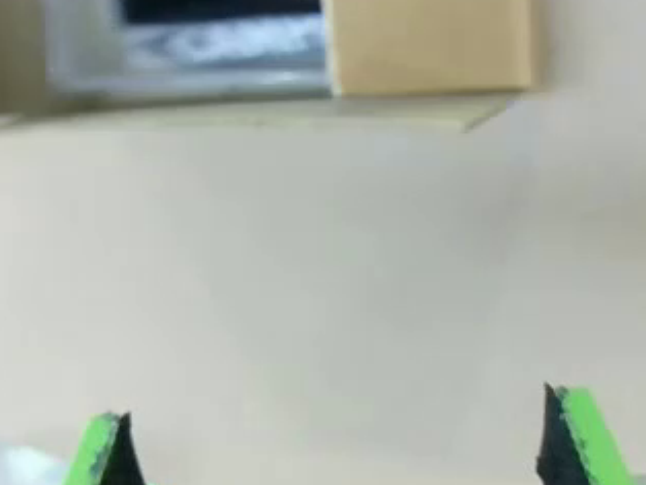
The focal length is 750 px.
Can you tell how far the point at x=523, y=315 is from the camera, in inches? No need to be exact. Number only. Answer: 19
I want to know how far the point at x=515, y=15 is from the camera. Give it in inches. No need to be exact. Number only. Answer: 14
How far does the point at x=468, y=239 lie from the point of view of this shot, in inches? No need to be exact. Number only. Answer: 20
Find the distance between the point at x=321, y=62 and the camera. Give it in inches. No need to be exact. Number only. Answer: 20
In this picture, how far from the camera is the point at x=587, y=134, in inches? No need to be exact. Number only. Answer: 18
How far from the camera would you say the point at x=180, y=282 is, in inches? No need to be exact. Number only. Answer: 24
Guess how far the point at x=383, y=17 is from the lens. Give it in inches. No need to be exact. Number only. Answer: 14
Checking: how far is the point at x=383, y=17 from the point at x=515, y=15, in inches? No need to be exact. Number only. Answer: 3
